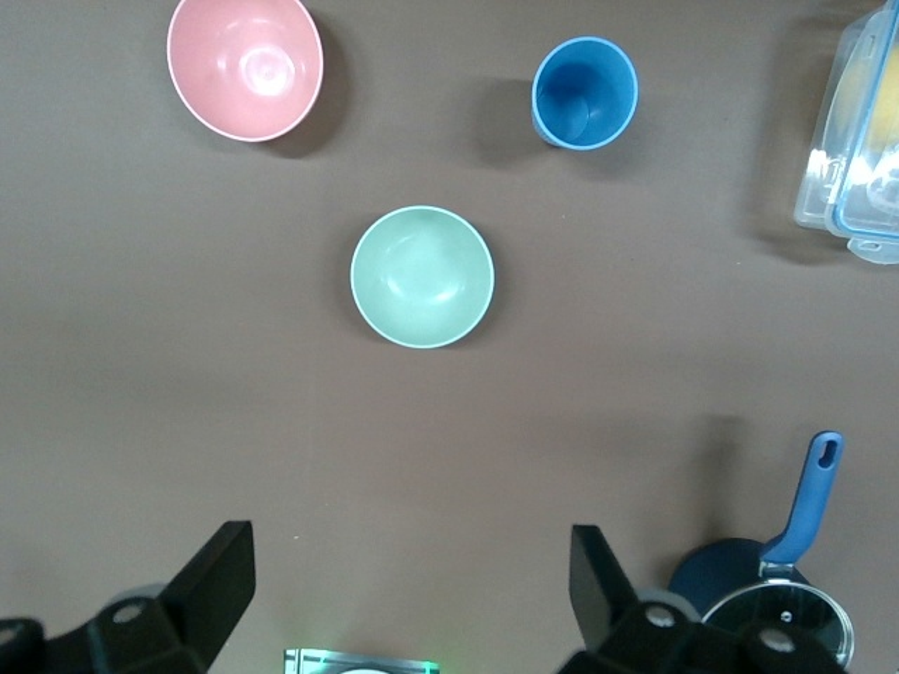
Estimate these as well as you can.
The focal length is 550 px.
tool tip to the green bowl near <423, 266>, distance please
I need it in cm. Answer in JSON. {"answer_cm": 41.2}
